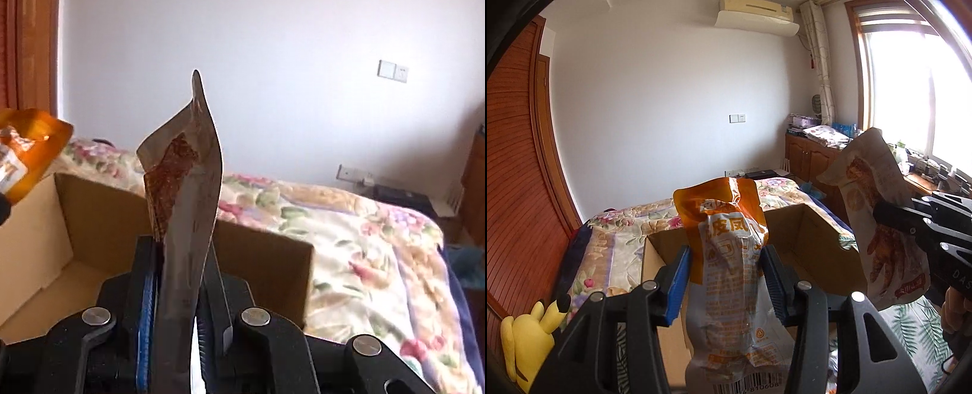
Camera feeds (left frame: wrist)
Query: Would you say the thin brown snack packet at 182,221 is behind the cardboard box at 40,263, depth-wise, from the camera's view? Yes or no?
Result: no
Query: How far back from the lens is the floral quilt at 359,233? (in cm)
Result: approximately 109.6 cm
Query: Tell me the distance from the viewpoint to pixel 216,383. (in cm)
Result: approximately 7.2 cm
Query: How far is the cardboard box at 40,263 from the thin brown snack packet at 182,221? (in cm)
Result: approximately 35.0 cm
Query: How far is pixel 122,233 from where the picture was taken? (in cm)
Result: approximately 39.5 cm
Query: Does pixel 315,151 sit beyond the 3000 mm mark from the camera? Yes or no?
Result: no
